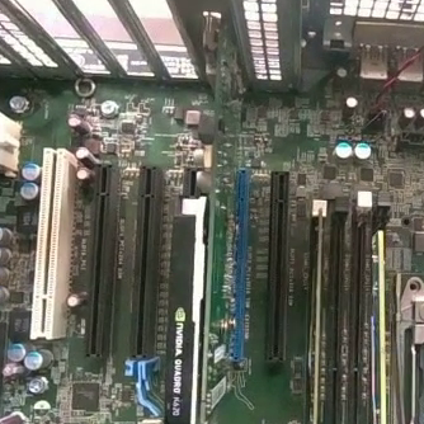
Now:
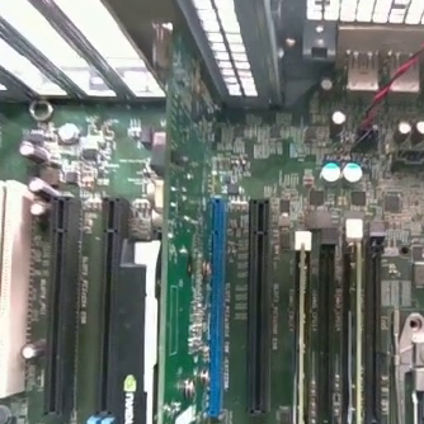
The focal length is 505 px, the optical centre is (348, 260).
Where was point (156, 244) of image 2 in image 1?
[203, 199]
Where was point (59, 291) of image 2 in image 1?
[101, 247]
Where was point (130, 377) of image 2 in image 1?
[180, 309]
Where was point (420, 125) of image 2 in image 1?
[423, 111]
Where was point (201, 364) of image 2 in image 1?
[229, 312]
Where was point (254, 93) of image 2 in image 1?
[278, 77]
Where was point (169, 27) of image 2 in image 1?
[217, 16]
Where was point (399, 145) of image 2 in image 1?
[403, 128]
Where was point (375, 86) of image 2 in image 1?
[384, 76]
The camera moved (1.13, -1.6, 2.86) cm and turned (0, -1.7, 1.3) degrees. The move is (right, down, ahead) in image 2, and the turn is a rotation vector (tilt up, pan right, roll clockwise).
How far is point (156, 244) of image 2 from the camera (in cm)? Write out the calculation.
Match in image 1: (203, 199)
Lens distortion: small
Without the rotation = (203, 199) rotated by (0, 1.7, -1.3) degrees = (218, 203)
Parallax in x = 218 - 156 = 62 px
Pixels from centre = 218 - 348 = -130 px
Depth = (focal length * move right - pixels from centre * move ahead) / parallax = (505 * 1.13 - (-130) * 2.86) / 62 = (570.65 - (-371.8)) / 62 = 942.45 / 62 = 15.2 cm
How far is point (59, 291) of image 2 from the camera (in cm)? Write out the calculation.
Match in image 1: (101, 247)
Lens distortion: small
Without the rotation = (101, 247) rotated by (0, 1.7, -1.3) degrees = (119, 253)
Parallax in x = 119 - 59 = 60 px
Pixels from centre = 119 - 348 = -229 px
Depth = (focal length * move right - pixels from centre * move ahead) / parallax = (505 * 1.13 - (-229) * 2.86) / 60 = (570.65 - (-654.94)) / 60 = 1225.59 / 60 = 20.4 cm
